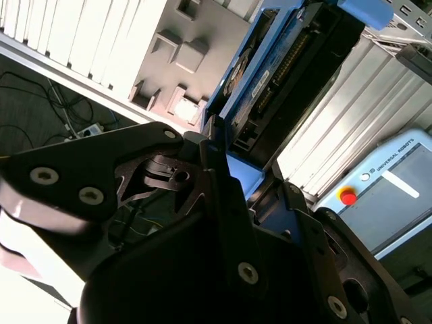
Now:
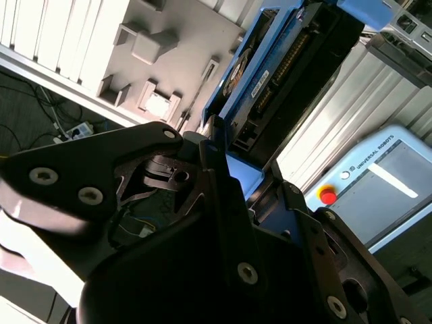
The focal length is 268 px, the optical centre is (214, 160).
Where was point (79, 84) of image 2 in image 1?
[110, 89]
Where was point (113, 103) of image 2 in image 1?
[145, 108]
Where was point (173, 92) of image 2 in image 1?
[202, 97]
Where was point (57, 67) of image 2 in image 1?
[90, 73]
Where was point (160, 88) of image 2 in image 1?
[189, 93]
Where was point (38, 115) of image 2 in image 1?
[49, 116]
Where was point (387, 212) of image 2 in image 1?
[404, 213]
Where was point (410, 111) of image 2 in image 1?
[429, 114]
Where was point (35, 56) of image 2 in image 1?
[69, 62]
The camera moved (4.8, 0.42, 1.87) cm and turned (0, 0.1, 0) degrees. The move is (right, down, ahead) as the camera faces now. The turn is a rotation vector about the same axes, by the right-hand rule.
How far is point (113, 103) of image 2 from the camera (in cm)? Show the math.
In image 1: (145, 108)
Lens distortion: small
Corrected for the turn = (145, 108) rotated by (0, -0.1, 0) degrees = (145, 108)
Disparity in x = 145 - 113 = 32 px
Pixels from centre = 145 - 214 = -69 px
Depth = (focal length · move right - pixels from centre · move ahead) / disparity = (268 · 4.8 - (-69) · 1.87) / 32 = (1286.4 - (-129.03)) / 32 = 1415.43 / 32 = 44.2 cm
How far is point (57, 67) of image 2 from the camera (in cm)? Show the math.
In image 1: (90, 73)
Lens distortion: small
Corrected for the turn = (90, 73) rotated by (0, -0.1, 0) degrees = (89, 73)
Disparity in x = 89 - 57 = 32 px
Pixels from centre = 89 - 214 = -125 px
Depth = (focal length · move right - pixels from centre · move ahead) / disparity = (268 · 4.8 - (-125) · 1.87) / 32 = (1286.4 - (-233.75)) / 32 = 1520.15 / 32 = 47.5 cm
